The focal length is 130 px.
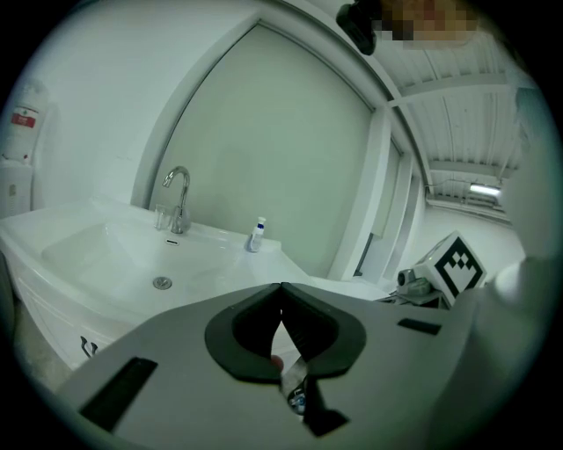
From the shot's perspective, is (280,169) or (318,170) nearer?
(280,169)

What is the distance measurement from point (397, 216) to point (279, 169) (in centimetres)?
195.3

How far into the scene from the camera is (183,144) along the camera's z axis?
1.789 ft

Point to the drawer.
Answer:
(54, 321)

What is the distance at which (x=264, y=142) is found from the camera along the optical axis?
730 millimetres

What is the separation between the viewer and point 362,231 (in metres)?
1.135

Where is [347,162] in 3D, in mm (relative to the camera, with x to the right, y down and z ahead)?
(608, -555, 1060)

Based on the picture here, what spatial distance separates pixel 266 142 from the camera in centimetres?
73.6

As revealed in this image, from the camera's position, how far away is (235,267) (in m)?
0.495

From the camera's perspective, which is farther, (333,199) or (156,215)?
(333,199)

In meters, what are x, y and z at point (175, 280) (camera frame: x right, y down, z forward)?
(-0.367, 0.203, 0.377)

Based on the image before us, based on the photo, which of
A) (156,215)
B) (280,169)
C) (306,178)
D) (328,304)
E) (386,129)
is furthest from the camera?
(386,129)

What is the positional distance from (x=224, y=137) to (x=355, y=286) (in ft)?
5.290

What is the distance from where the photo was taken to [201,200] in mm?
654

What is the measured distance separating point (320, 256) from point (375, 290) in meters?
0.809

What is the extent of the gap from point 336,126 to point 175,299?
1.477 m

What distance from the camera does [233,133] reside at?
2.107ft

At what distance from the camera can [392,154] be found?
1504mm
